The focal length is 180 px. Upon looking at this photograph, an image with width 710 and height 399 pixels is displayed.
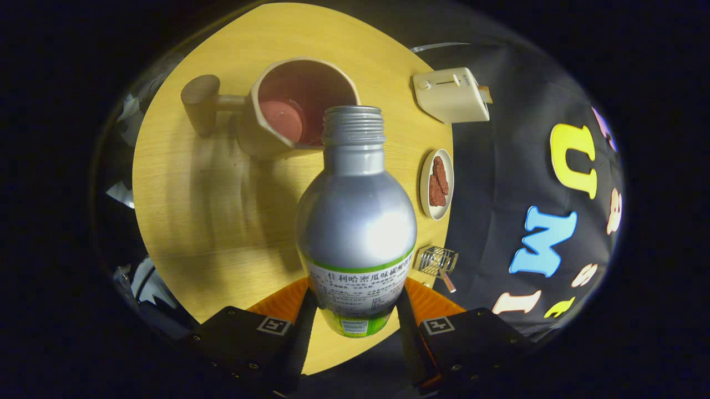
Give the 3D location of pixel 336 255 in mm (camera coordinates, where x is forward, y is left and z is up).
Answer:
(75, 10, -24)

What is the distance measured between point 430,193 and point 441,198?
7.2 cm

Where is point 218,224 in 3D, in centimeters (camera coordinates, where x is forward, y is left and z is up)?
(18.9, 19.0, -2.7)

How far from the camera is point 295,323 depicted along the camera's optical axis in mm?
76

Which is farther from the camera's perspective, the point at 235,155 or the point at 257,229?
the point at 257,229

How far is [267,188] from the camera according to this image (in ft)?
0.749

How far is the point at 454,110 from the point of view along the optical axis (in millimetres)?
352

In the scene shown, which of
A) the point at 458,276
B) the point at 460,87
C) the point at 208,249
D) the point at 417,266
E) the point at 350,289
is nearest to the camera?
the point at 350,289

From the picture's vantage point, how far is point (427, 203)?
0.415 metres

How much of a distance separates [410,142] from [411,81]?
22.2cm

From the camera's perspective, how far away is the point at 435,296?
0.340 ft

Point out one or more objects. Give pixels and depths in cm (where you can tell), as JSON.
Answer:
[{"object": "beige cup", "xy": [297, 108], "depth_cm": 20.7}, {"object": "little wire rack", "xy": [437, 261]}, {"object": "silver bottle", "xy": [355, 221], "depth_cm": 7.3}, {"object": "cream toaster", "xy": [452, 94], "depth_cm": 29.1}, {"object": "yellow wooden table", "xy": [194, 210]}]

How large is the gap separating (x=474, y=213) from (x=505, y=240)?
194mm

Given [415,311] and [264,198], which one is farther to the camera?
[264,198]

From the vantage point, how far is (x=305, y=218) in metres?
0.081

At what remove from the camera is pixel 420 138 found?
415mm

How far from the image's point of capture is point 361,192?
77 millimetres

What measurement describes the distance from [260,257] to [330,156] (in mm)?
233
